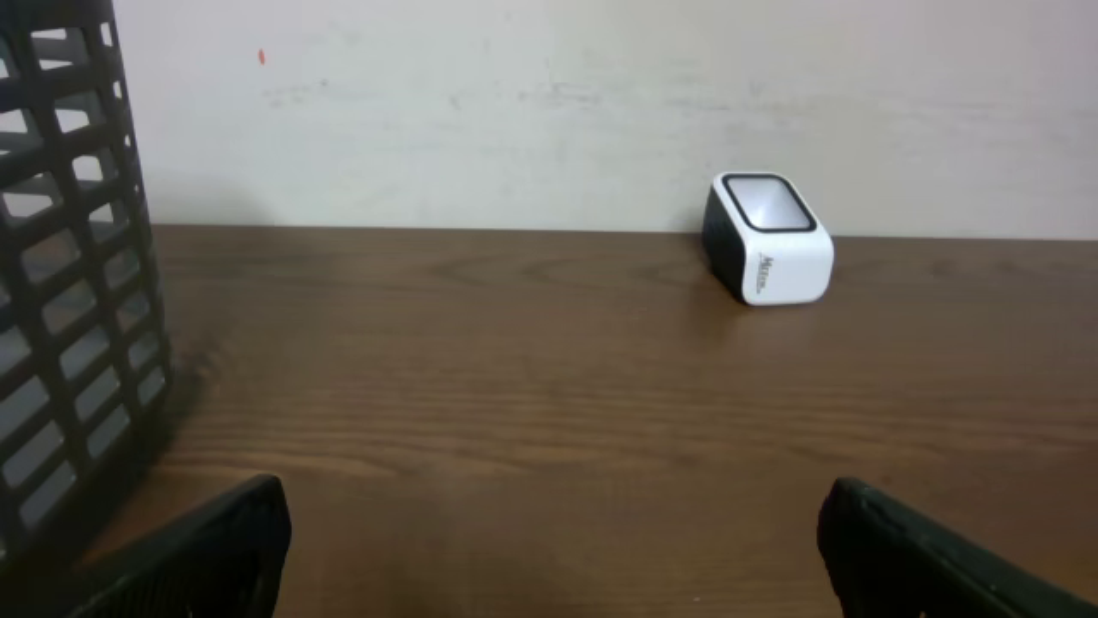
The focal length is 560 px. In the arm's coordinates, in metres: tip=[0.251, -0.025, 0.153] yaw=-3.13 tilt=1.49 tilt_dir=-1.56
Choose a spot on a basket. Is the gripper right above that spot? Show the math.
Basket: pixel (78, 258)
Going straight down, the gripper lands: below the image
Error right in the image ≈ -0.194 m
Error up in the image ≈ 0.139 m
Image right, in the arm's axes = (cos(yaw), sin(yaw)) = (cos(-3.13), sin(-3.13)) = (-1.000, -0.012)
Image up, in the arm's axes = (-sin(yaw), cos(yaw)) = (0.012, -1.000)
Move = error right × image right + error up × image up = -0.194 × (-1.000, -0.012) + 0.139 × (0.012, -1.000) = (0.196, -0.137) m
Target = tip + move = (0.251, -0.025) + (0.196, -0.137) = (0.447, -0.162) m
Length of the move = √(0.196² + (-0.137)²) = 0.239 m
Lined up (within 0.02 m)? 0.239 ≥ 0.02, so no
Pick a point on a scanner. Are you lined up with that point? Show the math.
Scanner: pixel (767, 237)
Going straight down, the gripper lands: below the image
Error right in the image ≈ 0.189 m
Error up in the image ≈ 0.384 m
Image right, in the arm's axes = (cos(yaw), sin(yaw)) = (cos(-3.13), sin(-3.13)) = (-1.000, -0.012)
Image up, in the arm's axes = (-sin(yaw), cos(yaw)) = (0.012, -1.000)
Move = error right × image right + error up × image up = 0.189 × (-1.000, -0.012) + 0.384 × (0.012, -1.000) = (-0.184, -0.386) m
Target = tip + move = (0.251, -0.025) + (-0.184, -0.386) = (0.067, -0.411) m
Length of the move = √((-0.184)² + (-0.386)²) = 0.428 m
Lined up (within 0.02 m)? 0.428 ≥ 0.02, so no
